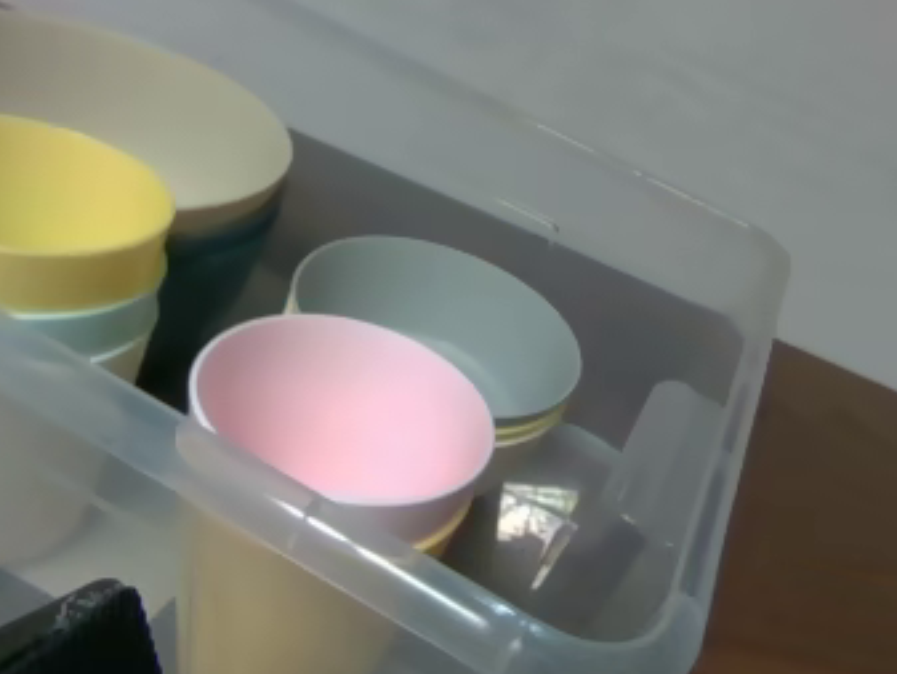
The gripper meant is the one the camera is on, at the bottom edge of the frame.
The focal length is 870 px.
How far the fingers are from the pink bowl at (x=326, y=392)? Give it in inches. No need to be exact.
Around 6 in

